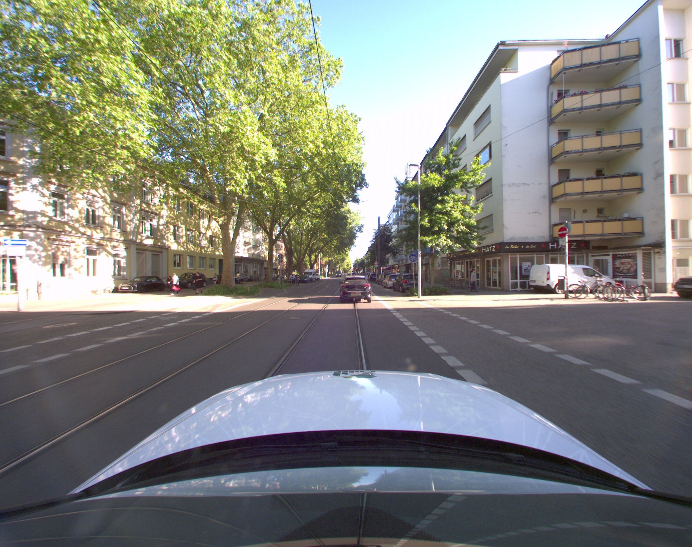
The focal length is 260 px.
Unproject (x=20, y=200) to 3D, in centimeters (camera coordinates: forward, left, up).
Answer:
(1703, 2172, 463)

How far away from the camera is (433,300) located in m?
14.7

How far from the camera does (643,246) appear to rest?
1514 centimetres

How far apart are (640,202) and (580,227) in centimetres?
362

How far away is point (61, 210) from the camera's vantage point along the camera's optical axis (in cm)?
1930

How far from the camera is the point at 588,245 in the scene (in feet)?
58.5

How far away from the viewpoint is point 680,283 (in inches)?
492

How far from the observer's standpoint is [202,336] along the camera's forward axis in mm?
6710

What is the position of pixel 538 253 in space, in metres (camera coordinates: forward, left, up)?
(18.07, -13.10, 1.29)

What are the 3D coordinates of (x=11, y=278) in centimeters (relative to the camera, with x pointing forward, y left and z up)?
(1688, 2213, -40)

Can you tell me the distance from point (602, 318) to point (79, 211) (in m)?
32.0

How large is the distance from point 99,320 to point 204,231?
30308mm

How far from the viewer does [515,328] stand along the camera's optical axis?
667 cm

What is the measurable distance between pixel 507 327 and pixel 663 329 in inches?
136

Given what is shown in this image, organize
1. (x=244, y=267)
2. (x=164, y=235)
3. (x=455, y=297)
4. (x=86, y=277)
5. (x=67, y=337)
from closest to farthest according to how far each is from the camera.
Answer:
(x=67, y=337)
(x=455, y=297)
(x=86, y=277)
(x=164, y=235)
(x=244, y=267)

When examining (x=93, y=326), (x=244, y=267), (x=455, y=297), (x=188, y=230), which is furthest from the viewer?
(x=244, y=267)

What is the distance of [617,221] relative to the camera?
1638 cm

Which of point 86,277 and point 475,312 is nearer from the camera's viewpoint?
point 475,312

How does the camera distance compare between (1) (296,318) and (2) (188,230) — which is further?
(2) (188,230)

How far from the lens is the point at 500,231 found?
18563mm

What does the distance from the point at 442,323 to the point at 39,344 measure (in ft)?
34.7

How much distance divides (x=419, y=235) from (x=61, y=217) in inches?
1035

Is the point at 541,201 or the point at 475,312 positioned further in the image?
the point at 541,201
